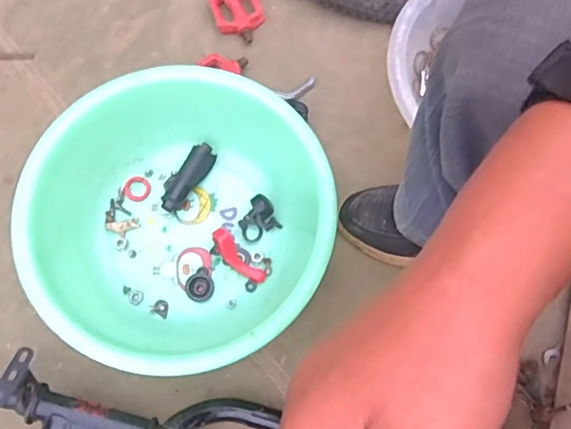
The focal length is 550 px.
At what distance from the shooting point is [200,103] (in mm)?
691

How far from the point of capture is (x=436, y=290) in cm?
19.2

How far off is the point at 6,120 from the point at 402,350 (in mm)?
748

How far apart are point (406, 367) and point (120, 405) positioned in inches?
22.26

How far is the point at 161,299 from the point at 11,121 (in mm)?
336

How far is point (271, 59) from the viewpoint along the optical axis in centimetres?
82.9

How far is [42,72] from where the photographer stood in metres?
0.79

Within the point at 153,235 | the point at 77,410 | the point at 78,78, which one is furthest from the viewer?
the point at 78,78

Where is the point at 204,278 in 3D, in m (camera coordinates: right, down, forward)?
(-0.104, 0.082, 0.708)

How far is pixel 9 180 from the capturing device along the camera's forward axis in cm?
75.1

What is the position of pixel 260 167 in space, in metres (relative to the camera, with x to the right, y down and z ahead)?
(-0.034, -0.063, 0.743)

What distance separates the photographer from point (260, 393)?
66.9cm

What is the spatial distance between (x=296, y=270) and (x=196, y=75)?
0.28m

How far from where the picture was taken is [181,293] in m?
0.70

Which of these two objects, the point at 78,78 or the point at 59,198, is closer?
the point at 59,198

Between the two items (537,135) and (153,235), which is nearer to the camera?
(537,135)

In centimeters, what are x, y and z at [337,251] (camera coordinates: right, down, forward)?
(6.9, 4.9, 72.3)

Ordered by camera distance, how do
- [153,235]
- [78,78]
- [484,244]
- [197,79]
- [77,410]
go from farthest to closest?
[78,78] → [153,235] → [197,79] → [77,410] → [484,244]

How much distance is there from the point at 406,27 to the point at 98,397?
1.986 ft

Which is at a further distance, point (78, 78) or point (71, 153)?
point (78, 78)

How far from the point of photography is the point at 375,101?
31.68 inches

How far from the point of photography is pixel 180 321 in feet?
2.23

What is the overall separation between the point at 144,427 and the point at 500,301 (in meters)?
0.52
